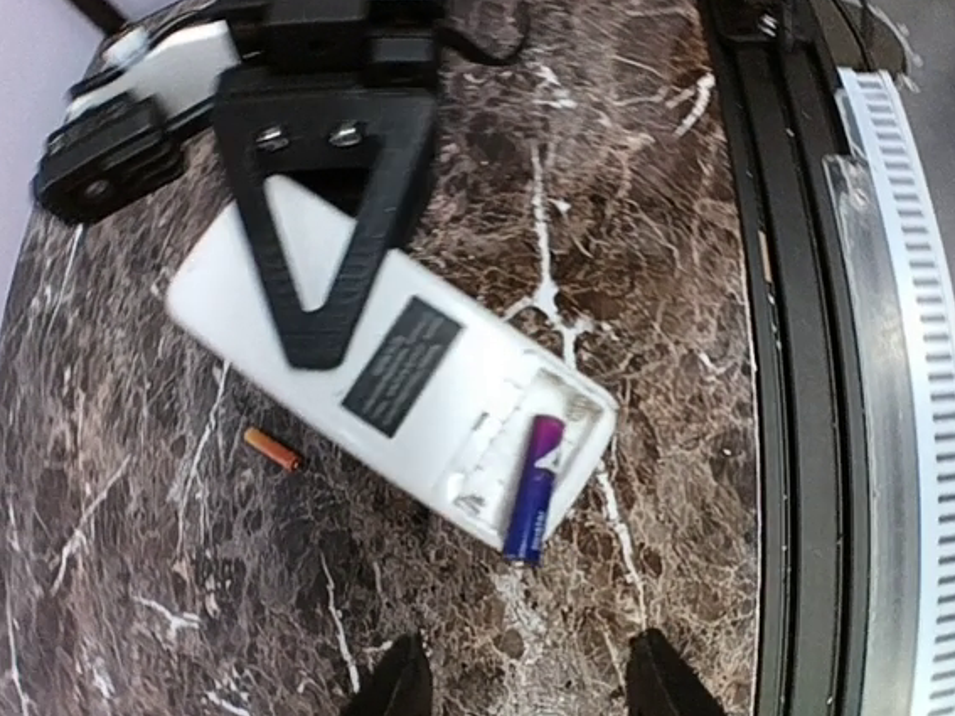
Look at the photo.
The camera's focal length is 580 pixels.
Q: Approach-axis distance from fingertips to the dark blue battery @ (534, 487), please. Use a full sentence.
A: Along where the gripper points, the separation between its tips and the dark blue battery @ (534, 487) is 60 millimetres.
Q: Give the lateral move that would center the gripper on the orange battery @ (270, 447). Use a full sentence.
A: For the fingers to line up with the orange battery @ (270, 447), the hand should shift 153 millimetres to the left.
Q: What side-to-side motion aligns the claw with the dark blue battery @ (534, 487)? Use a full sentence.
A: Centering the tool tip on the dark blue battery @ (534, 487) calls for a sideways translation of 2 millimetres to the right.
Q: How far would the fingers have to move in a straight line to touch the remote control? Use a full sentence.
A: The gap from the gripper tips to the remote control is around 75 millimetres.
Q: How far does the hand need to go straight ahead to be even with the orange battery @ (270, 447)? Use a full sentence.
A: The orange battery @ (270, 447) lies ahead of the gripper tips, along the gripper axis, by 211 millimetres.
